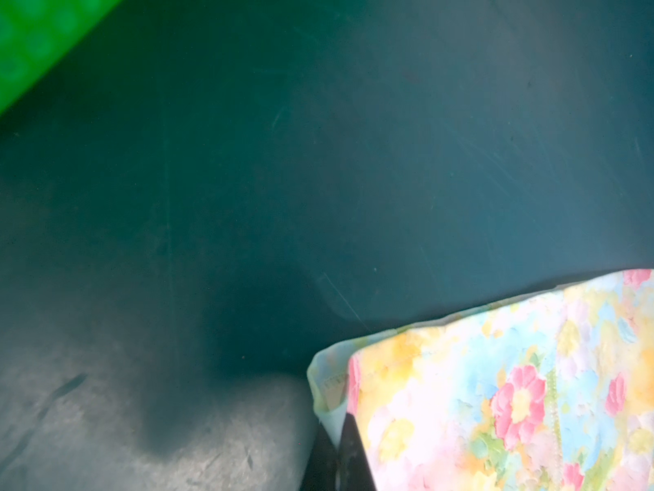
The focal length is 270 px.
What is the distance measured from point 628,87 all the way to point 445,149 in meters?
0.159

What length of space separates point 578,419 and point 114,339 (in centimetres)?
25.2

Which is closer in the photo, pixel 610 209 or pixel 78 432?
pixel 78 432

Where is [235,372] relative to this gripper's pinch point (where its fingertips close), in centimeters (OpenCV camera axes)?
(-3.6, -1.3, 0.9)

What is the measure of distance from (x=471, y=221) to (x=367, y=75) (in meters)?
0.081

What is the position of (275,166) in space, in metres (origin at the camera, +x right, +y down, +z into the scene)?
(-0.018, -0.026, 0.102)

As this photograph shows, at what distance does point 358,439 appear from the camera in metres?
0.077

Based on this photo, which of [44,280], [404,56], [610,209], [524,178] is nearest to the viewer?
[44,280]

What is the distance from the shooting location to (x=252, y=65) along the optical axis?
3.83 inches

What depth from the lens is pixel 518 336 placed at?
14.2 centimetres

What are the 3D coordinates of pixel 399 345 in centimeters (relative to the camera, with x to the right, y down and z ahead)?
(3.1, 4.0, 11.2)

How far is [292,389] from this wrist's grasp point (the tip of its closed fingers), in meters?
0.023

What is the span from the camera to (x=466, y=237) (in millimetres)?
137

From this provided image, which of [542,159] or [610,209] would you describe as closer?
[542,159]

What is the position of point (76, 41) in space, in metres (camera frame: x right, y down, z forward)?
(-0.068, -0.051, 0.081)

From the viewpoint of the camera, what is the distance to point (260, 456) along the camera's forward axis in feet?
0.341

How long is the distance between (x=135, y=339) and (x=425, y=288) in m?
0.117

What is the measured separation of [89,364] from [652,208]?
0.347 meters

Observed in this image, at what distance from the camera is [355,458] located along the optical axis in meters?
0.068

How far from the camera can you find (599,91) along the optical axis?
0.549 feet

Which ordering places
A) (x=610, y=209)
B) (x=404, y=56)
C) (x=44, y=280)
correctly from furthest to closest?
(x=610, y=209) > (x=404, y=56) > (x=44, y=280)

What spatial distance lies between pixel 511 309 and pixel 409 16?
0.140 meters

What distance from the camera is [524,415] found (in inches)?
5.67

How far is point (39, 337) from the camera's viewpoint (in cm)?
8.0

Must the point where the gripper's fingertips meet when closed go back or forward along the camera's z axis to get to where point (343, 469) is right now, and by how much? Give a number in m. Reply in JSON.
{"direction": "back", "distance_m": 0.025}

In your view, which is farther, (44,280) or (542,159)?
(542,159)

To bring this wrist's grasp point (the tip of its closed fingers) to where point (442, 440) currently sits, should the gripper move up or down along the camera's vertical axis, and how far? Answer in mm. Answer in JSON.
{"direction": "down", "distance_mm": 28}
